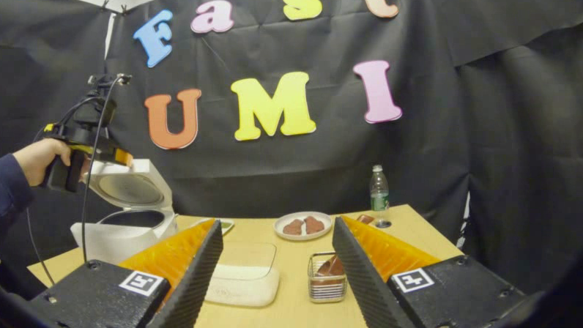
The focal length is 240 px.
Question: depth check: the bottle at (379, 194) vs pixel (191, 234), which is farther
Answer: The bottle at (379, 194)

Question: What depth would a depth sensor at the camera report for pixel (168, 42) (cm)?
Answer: About 91 cm

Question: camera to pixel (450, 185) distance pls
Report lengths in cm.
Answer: About 90 cm

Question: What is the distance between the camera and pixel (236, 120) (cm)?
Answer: About 100 cm

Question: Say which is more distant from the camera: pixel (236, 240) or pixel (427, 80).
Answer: Pixel (427, 80)

